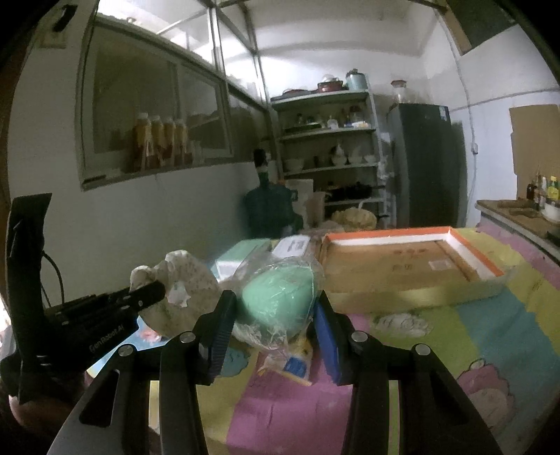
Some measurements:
Find the depth of the spot at [180, 258]. Answer in inches. 7.9
Am I right that the spot at [183, 98] is closer to the camera than the spot at [359, 275], or not? Yes or no? No
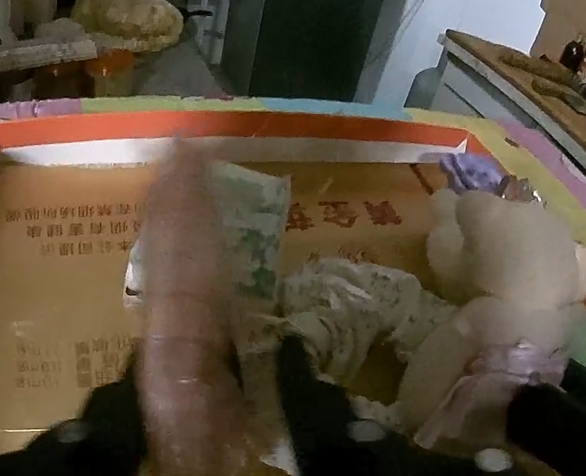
Find the depth of the spot at [415, 281]. Answer in inches. 6.4
Am I right that the spot at [584, 178] is closer to the camera than the spot at [195, 17], or not? Yes or no? Yes
